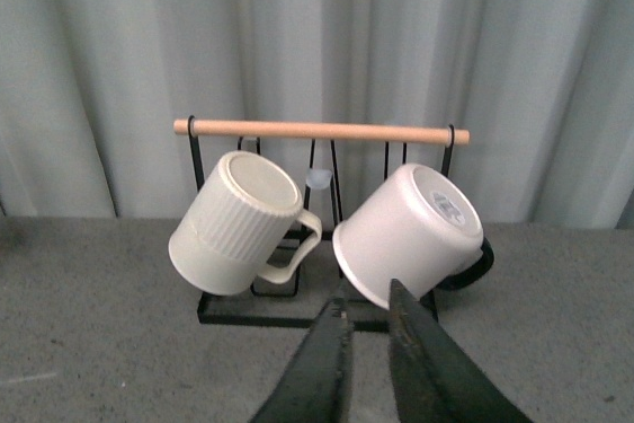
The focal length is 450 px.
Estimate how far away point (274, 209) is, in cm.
33.4
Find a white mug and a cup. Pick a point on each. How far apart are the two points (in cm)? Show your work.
White mug: pixel (247, 205), depth ≈ 32.6 cm
Cup: pixel (414, 234), depth ≈ 32.2 cm
Gap in the image plane ≈ 12.2 cm
Depth gap = 32.6 − 32.2 = 0.4 cm
Straight-line distance = √(gap in the image plane² + depth gap²) = √(12.2² + 0.4²) = 12.2 cm
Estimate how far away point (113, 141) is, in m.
0.527
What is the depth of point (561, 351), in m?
0.401
